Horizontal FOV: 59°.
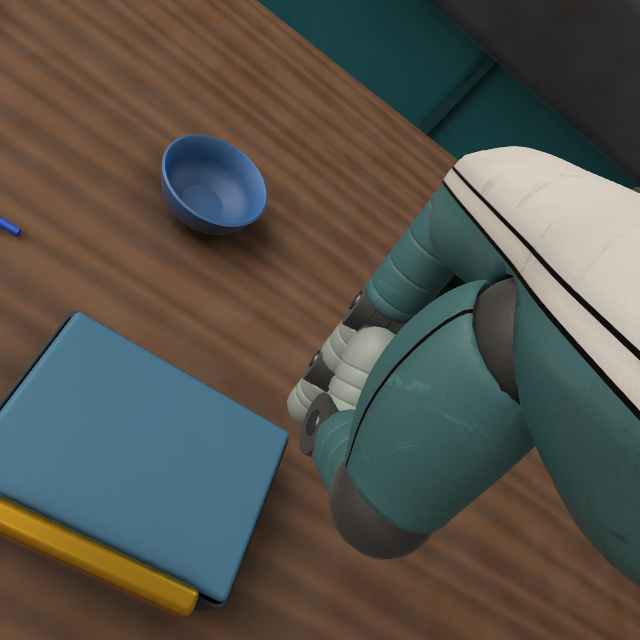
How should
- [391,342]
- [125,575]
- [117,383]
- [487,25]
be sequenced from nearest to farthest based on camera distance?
[391,342] < [125,575] < [117,383] < [487,25]

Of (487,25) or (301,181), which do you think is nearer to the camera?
(301,181)

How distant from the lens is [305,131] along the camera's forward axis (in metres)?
0.674

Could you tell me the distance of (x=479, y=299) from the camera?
9.3 cm

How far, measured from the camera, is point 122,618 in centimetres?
36.5

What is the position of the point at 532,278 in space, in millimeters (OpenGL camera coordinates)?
(30, 6, -81)

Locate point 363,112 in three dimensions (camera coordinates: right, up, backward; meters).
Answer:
(0.058, 0.276, -0.753)

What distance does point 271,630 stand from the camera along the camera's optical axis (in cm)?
40.9

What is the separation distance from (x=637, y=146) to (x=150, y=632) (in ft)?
3.447

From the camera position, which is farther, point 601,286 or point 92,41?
point 92,41

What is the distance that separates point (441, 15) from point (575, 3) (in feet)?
0.802

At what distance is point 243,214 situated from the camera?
1.781 ft

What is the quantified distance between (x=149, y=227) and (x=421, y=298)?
0.404 meters

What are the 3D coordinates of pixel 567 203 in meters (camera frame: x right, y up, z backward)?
(0.039, 0.018, -0.088)

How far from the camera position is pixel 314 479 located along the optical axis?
480 millimetres

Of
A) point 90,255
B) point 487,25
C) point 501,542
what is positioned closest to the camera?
point 90,255

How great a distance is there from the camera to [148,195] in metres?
0.518

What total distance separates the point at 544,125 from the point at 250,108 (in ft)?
2.379

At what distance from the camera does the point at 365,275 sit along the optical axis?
24.39 inches

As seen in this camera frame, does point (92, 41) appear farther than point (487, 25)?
No

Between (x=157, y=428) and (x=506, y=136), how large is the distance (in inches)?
40.65

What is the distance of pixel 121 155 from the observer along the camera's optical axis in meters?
0.522

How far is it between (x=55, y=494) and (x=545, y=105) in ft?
3.590
